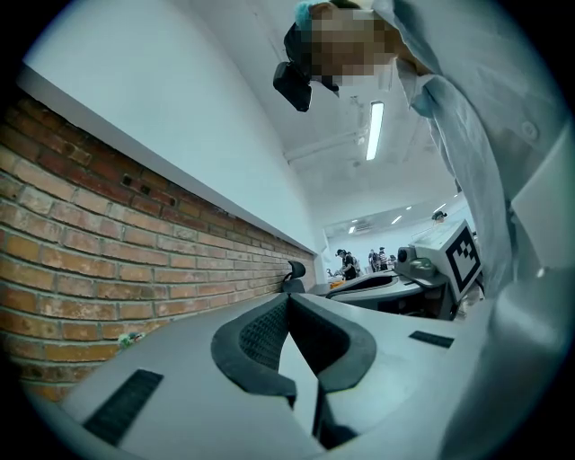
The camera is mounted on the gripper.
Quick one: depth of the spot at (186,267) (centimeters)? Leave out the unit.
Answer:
47.7
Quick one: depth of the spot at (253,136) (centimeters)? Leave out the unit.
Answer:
105.8
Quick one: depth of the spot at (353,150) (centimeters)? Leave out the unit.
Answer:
229.2
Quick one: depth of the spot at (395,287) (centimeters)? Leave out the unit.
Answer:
12.4
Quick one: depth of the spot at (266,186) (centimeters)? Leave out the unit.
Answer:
109.4
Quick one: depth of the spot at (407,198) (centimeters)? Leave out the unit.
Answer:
270.2
